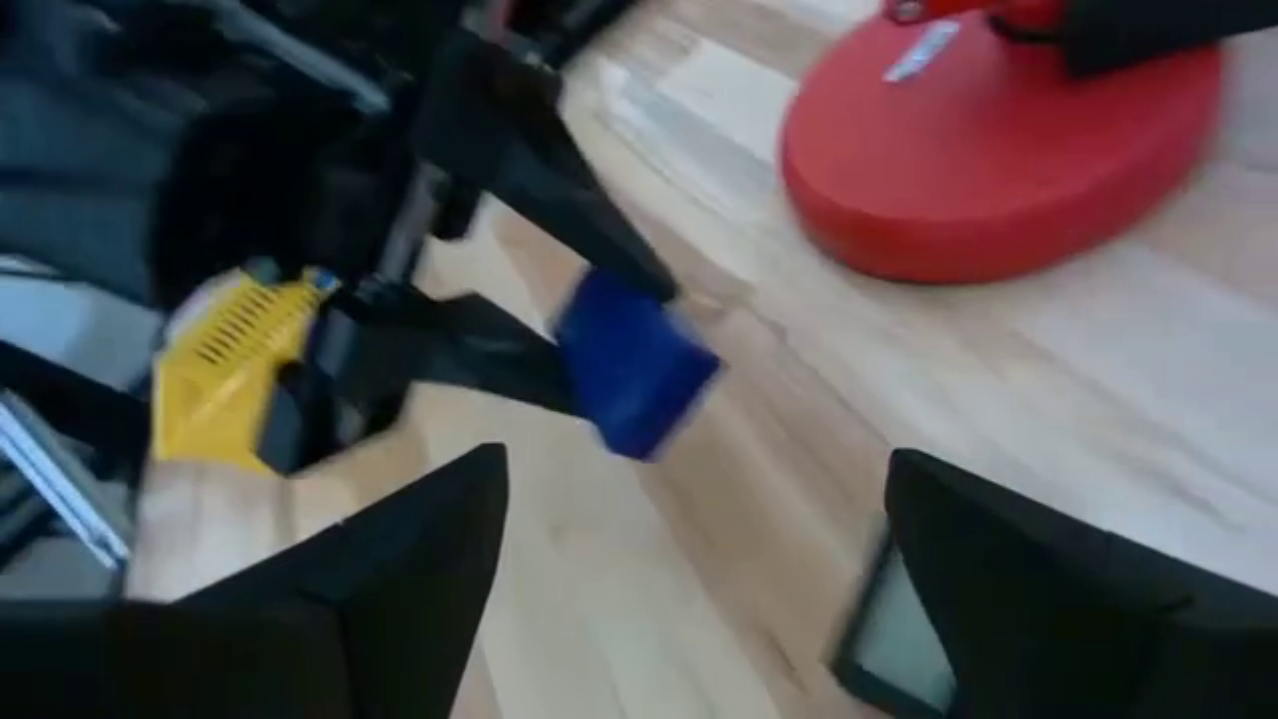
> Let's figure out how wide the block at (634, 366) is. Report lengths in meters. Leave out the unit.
0.036
